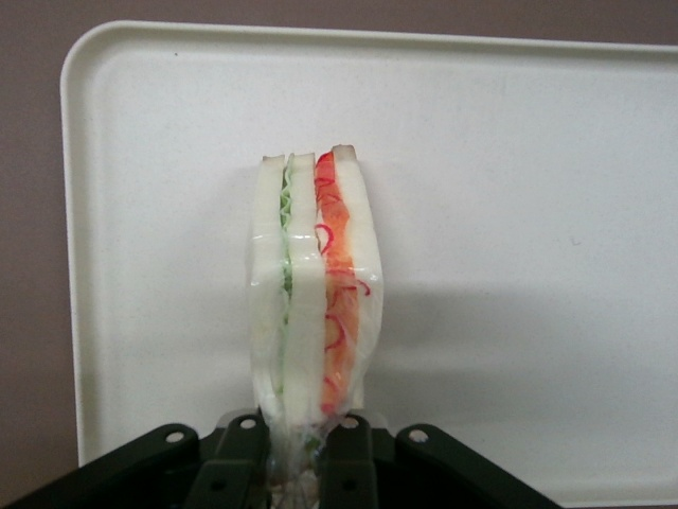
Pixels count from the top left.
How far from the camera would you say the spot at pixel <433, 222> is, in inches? 9.1
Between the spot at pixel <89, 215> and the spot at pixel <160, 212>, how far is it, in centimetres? 3.8
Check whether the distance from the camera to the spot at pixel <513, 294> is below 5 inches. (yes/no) no
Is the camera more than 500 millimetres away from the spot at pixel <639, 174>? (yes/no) no
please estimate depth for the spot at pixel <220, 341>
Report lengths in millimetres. 228
